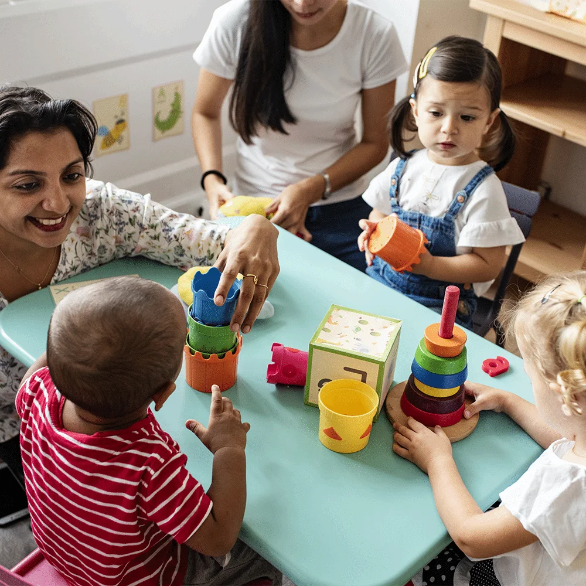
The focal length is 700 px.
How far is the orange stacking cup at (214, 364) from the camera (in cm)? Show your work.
Endpoints: (183, 349), (240, 349)
Actual size ≈ 9.6 cm
Apparent size = 240 − 183 = 57 px
Depth = focal length × actual size / apparent size = 700 × 9.6 / 57 = 117.9 cm
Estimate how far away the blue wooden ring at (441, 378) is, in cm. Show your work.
Endpoints: (411, 371), (466, 378)
Actual size ≈ 8.8 cm
Apparent size = √((466 − 411)² + (378 − 371)²) = 55 px
Depth = focal length × actual size / apparent size = 700 × 8.8 / 55 = 112.0 cm
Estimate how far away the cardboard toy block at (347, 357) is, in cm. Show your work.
Endpoints: (337, 305), (317, 406)
Actual size ≈ 16.7 cm
Apparent size = √((337 − 317)² + (406 − 305)²) = 103 px
Depth = focal length × actual size / apparent size = 700 × 16.7 / 103 = 113.5 cm
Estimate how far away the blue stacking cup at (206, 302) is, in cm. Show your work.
Endpoints: (214, 267), (214, 326)
Actual size ≈ 9.7 cm
Apparent size = 326 − 267 = 59 px
Depth = focal length × actual size / apparent size = 700 × 9.7 / 59 = 115.1 cm
